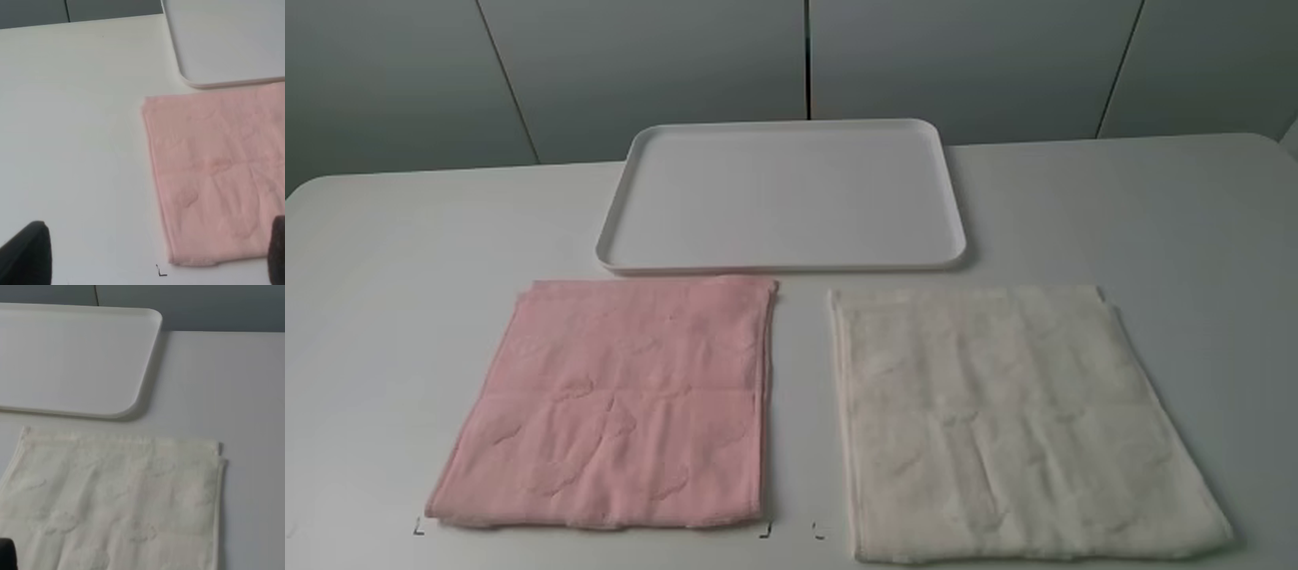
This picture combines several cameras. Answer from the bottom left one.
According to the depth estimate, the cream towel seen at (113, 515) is 40.8 cm from the camera.
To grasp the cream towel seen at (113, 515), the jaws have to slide left.
